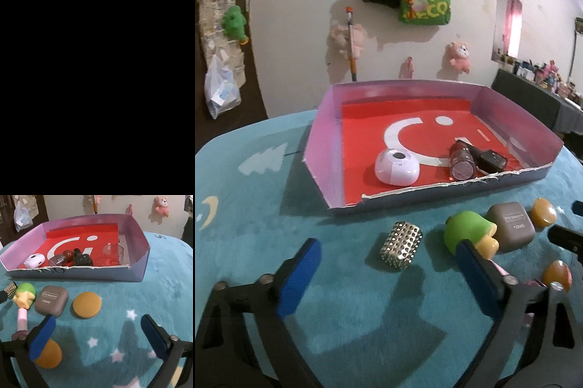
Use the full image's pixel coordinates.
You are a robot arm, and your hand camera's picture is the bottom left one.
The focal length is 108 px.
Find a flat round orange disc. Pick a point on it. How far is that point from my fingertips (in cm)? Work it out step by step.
Where the fingertips would meet: pixel (98, 314), depth ~ 12.9 cm
Flat round orange disc: pixel (87, 305), depth ~ 13.4 cm
Ahead = object depth - fingertip depth = 13.4 - 12.9 = 0.5 cm
Right of the fingertips ~ -1.4 cm
Down from the fingertips ~ -1.0 cm
Straight-line distance = sqrt(ahead**2 + right**2 + down**2) = sqrt(0.5**2 + (-1.4)**2 + (-1.0)**2) = 1.8 cm
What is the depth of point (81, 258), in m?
0.194
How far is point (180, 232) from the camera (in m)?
0.953
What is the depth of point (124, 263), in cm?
20.6
